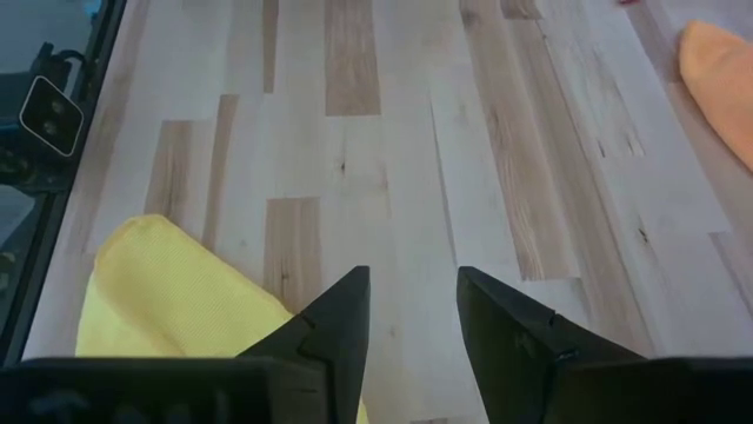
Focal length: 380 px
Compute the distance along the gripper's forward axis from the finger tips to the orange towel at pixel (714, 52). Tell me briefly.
28.9 centimeters forward.
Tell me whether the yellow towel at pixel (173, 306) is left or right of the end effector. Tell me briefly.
That's left.
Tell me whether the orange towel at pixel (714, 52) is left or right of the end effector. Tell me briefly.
Pretty sure it's right.
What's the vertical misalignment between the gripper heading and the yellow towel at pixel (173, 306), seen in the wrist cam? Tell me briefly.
Target offset 8.4 centimeters down.
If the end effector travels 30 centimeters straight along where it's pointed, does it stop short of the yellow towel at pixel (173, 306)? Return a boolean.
false
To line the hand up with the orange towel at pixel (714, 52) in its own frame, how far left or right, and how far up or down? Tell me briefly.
The gripper should go 30.3 centimeters right and 7.3 centimeters up.
